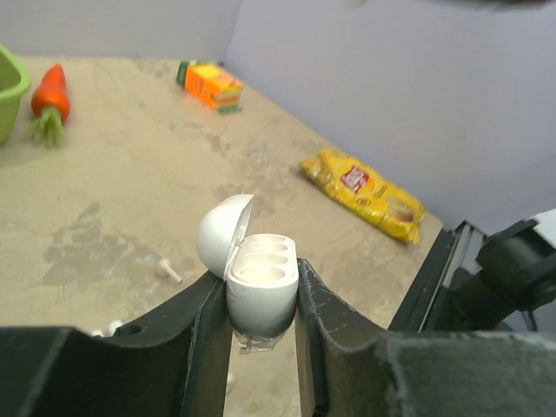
1. Along the viewing direction, how far away is point (265,105) (inches)?
31.3
2. Estimate how far from the lens point (148,60) is. In inches, please.
28.8
3. Work out how far point (522,274) is from the camera's viewpoint. In inches, please.
15.0
4. Depth of point (107,114) from the viewer (inches)?
20.5
5. Point (68,162) and point (200,77): which of them is farther from the lens?
point (200,77)
6. how far apart point (265,105) and point (107,114)
In inches, please.
14.7
7. distance camera point (366,26)
In inches, please.
27.6
8. How far are point (200,77) and point (366,26) from each other (inches)?
14.2
